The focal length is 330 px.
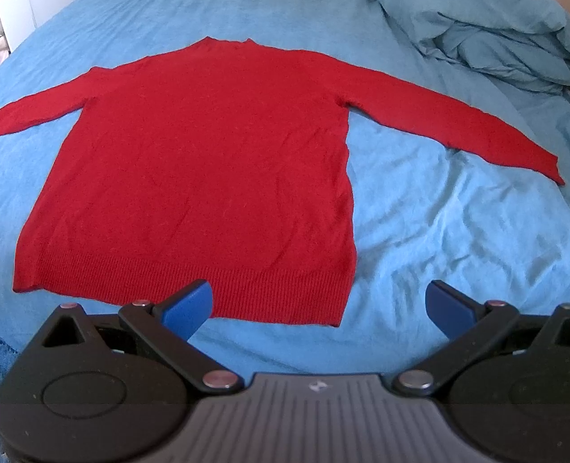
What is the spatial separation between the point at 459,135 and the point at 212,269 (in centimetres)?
39.0

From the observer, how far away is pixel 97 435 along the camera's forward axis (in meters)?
0.04

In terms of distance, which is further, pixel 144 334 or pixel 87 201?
pixel 87 201

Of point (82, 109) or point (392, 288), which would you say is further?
point (82, 109)

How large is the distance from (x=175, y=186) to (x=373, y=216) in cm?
22.8

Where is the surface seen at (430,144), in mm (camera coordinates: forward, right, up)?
(420, 202, 122)

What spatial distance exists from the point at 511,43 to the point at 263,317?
719 mm

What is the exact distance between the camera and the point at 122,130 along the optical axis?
1.446 ft

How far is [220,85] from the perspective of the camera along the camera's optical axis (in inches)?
19.65

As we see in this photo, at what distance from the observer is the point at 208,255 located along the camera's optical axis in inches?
12.72

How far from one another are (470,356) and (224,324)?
25.3 cm

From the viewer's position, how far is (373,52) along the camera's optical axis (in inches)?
22.94

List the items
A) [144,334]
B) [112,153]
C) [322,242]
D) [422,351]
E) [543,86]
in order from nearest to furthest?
[144,334] < [422,351] < [322,242] < [112,153] < [543,86]

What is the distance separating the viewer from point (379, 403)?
53 mm

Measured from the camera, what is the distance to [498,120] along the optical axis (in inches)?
17.72

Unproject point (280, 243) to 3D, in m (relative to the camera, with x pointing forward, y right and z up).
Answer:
(0.332, -0.005, -0.012)

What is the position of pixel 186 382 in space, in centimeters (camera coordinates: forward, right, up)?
(6.4, -2.2, -3.2)

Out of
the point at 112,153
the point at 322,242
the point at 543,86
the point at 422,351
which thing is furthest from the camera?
the point at 543,86

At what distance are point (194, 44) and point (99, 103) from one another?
0.25 m

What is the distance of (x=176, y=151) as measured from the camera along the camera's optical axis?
407mm

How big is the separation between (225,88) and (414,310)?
0.42 m

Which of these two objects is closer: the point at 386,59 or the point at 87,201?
the point at 87,201

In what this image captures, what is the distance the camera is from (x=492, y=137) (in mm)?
429
